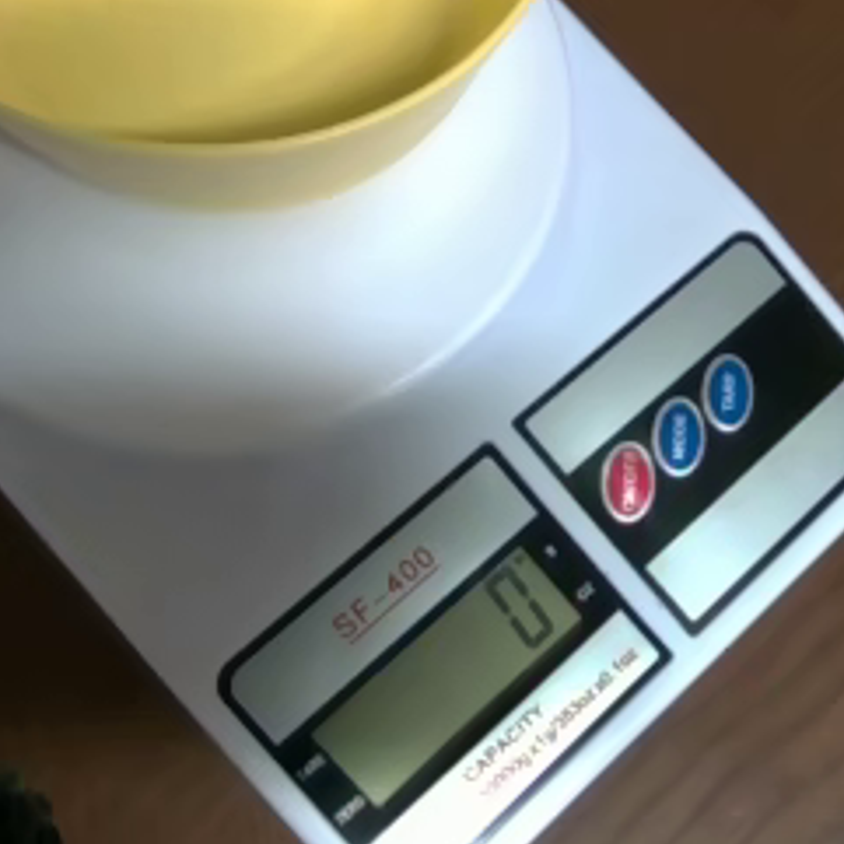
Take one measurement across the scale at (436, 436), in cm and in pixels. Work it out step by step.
Real size ≈ 14.9 cm
Edge pixels: (45, 538), (600, 50)
Apparent size = sqrt((600 - 45)^2 + (538 - 50)^2) = 739 px
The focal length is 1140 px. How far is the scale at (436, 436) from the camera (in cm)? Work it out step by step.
Depth = focal length * real size / apparent size = 1140 * 14.9 / 739 = 23.0 cm
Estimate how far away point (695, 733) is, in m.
0.232
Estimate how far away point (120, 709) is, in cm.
21.6
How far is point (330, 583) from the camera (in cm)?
20.8
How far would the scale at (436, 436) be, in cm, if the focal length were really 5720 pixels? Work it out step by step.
Depth = focal length * real size / apparent size = 5720 * 14.9 / 739 = 115.3 cm
